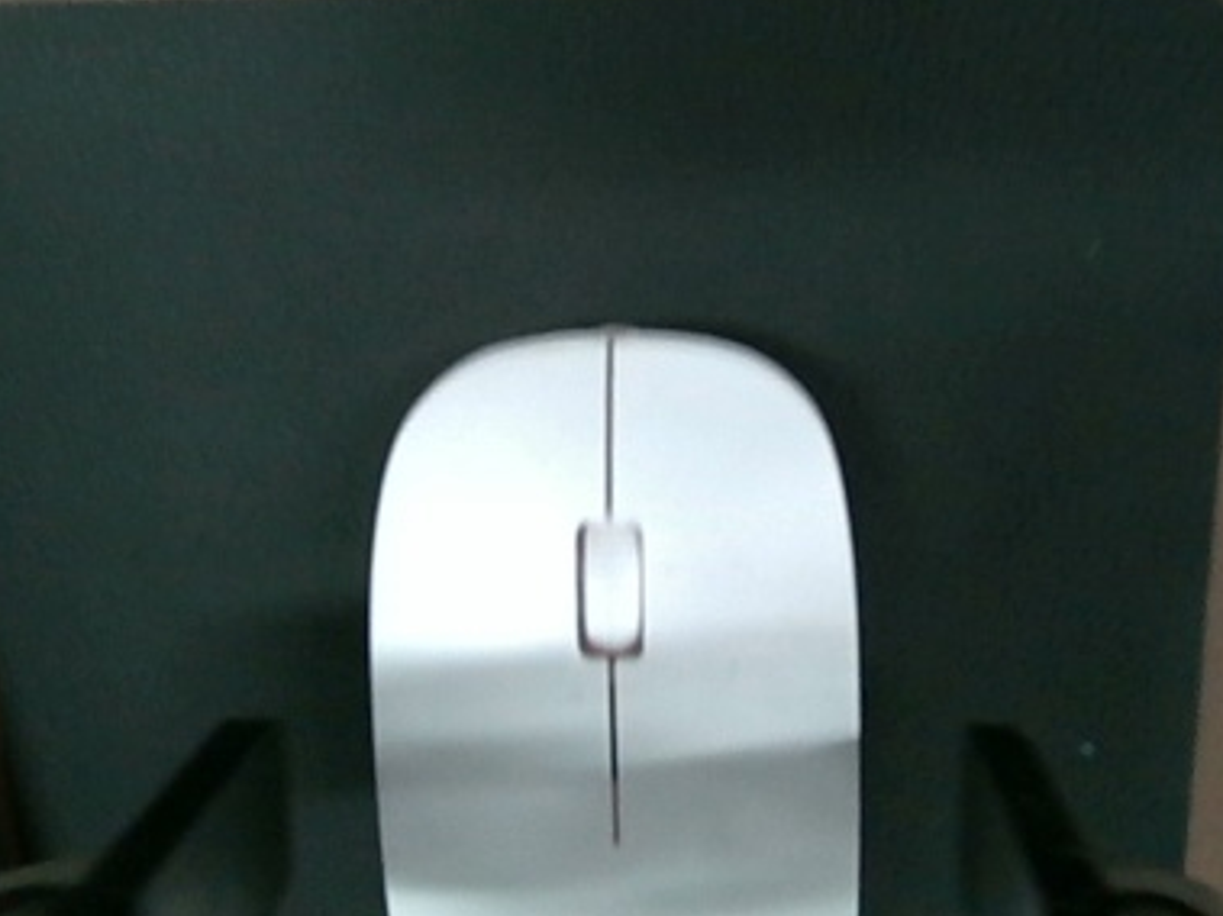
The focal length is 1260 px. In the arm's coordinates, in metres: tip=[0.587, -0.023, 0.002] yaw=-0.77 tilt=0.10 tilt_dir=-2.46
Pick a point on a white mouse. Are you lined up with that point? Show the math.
White mouse: pixel (614, 688)
Where the gripper would land: (622, 802)
Gap right in the image ≈ 0.002 m
Gap up in the image ≈ 0.021 m
Image right, in the arm's axes = (cos(yaw), sin(yaw)) = (cos(-0.77), sin(-0.77)) = (0.718, -0.696)
Image up, in the arm's axes = (-sin(yaw), cos(yaw)) = (0.696, 0.718)
Move = gap right · image right + gap up · image up = 0.002 · (0.718, -0.696) + 0.021 · (0.696, 0.718) = (0.016, 0.014) m
Goal = tip + move = (0.587, -0.023) + (0.016, 0.014) = (0.603, -0.009) m
Distance to move = √(0.016² + 0.014²) = 0.021 m
Lined up (within 0.02 m)? 0.021 ≥ 0.02, so no
